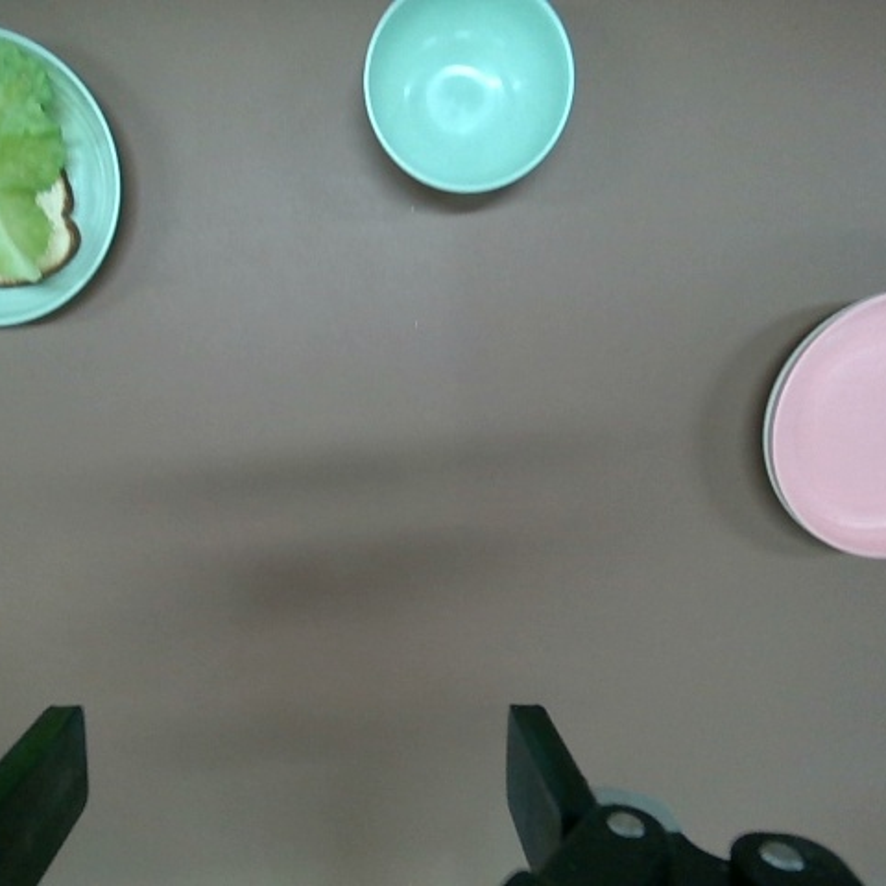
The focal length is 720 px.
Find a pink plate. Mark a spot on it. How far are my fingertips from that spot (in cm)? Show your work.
Where the fingertips would meet: pixel (298, 721), depth ≈ 16.4 cm
Pink plate: pixel (848, 407), depth ≈ 53.7 cm
Ahead = object depth − fingertip depth = 53.7 − 16.4 = 37.3 cm
Right of the fingertips ≈ 39.3 cm
Down from the fingertips ≈ -9.6 cm
Distance = √(ahead² + right² + down²) = √(37.3² + 39.3² + (-9.6)²) = 55.0 cm
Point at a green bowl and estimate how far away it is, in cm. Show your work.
Pixel: (467, 78)
Edge pixels: (366, 96), (571, 96)
Span in the image = 571 − 366 = 205 px
Actual span ≈ 13.3 cm
Distance from the camera = focal length × actual span / span in the image = 720 × 13.3 / 205 = 46.7 cm
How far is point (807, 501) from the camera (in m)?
0.544
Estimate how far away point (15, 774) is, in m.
0.121
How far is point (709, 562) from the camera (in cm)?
56.5
